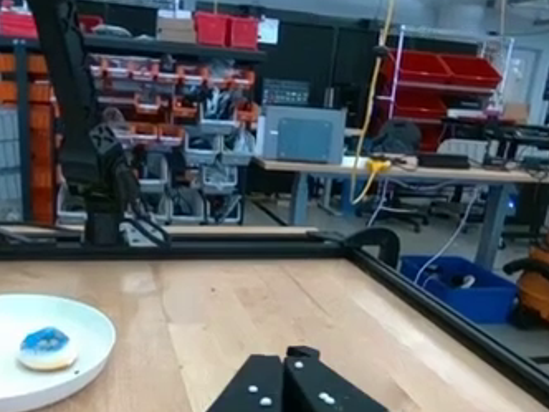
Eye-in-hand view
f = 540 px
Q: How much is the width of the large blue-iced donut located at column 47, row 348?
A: It measures about 4.6 cm.
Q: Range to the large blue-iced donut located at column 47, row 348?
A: 44.3 cm or so.
